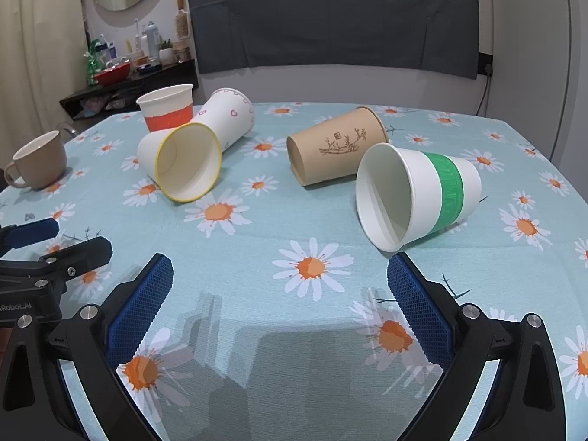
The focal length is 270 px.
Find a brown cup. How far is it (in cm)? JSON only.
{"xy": [326, 152], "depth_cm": 23.5}
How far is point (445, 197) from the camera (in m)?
0.154
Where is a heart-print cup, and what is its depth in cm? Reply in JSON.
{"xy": [228, 111], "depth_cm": 32.3}
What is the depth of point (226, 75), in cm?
105.3
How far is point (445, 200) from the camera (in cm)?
15.4
